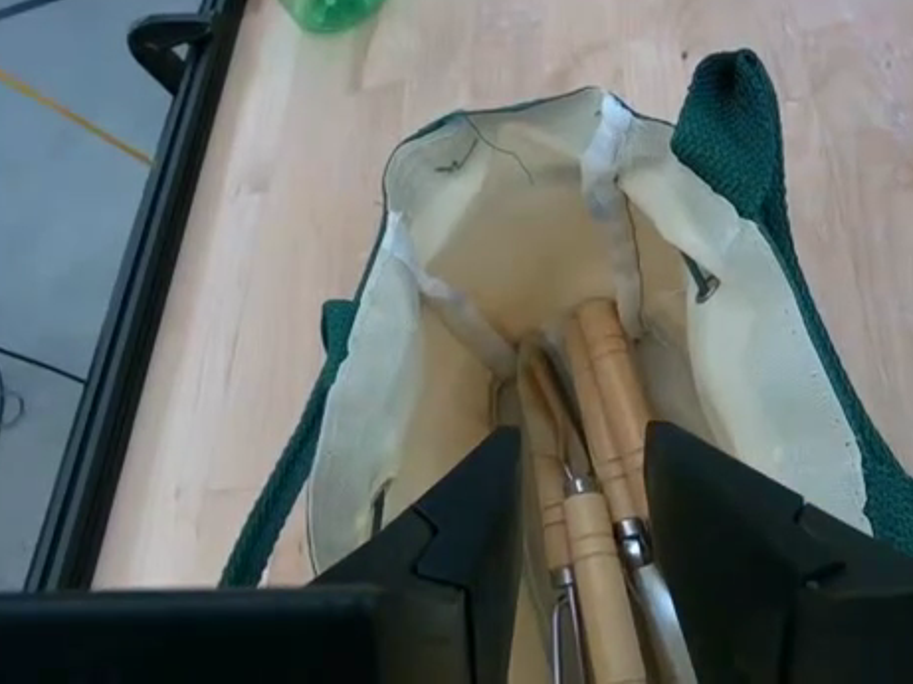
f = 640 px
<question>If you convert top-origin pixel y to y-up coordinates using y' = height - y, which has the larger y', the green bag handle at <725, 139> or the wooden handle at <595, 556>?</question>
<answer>The green bag handle</answer>
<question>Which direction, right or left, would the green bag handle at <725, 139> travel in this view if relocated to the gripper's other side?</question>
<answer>Left</answer>
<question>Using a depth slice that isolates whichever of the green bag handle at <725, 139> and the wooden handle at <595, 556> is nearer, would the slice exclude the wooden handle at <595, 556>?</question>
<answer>Yes</answer>
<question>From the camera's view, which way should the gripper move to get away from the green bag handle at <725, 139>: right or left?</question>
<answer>Left</answer>
